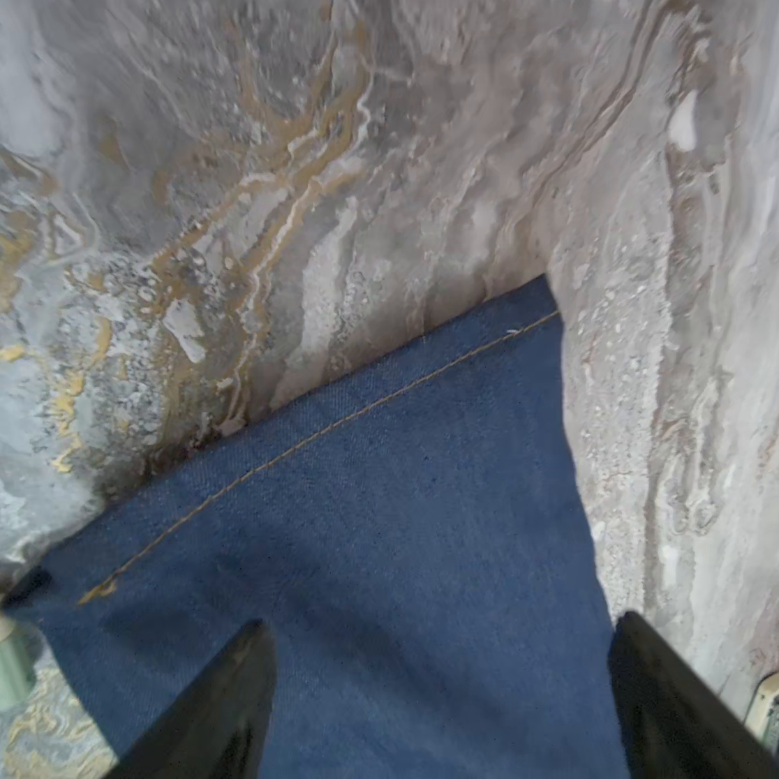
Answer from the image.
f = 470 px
Q: How long is a straight line from the fingertips to the blue trousers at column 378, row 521 (cm)?
A: 7.5cm
